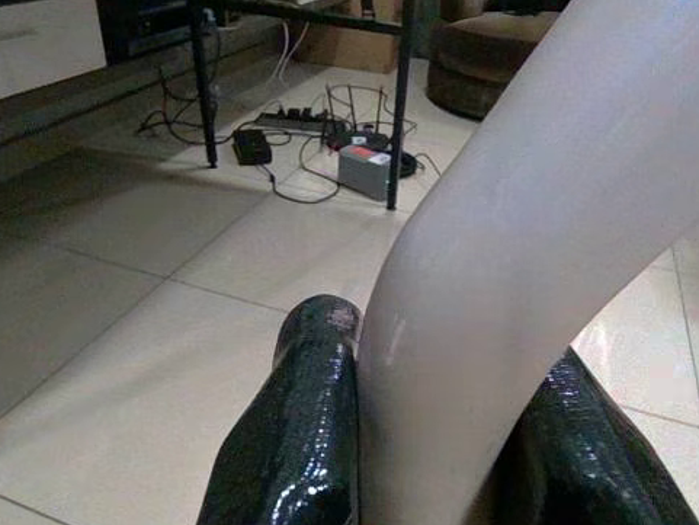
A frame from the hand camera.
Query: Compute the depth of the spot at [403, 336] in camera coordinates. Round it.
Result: Approx. 0.06 metres.
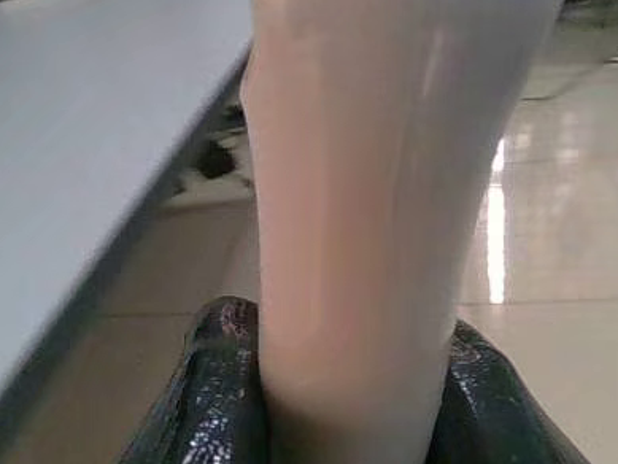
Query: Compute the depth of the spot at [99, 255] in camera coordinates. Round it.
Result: Approx. 0.24 metres.
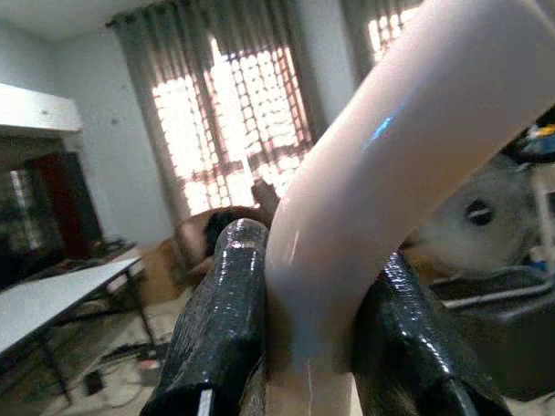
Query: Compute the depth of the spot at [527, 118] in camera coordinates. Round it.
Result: Approx. 0.07 metres.
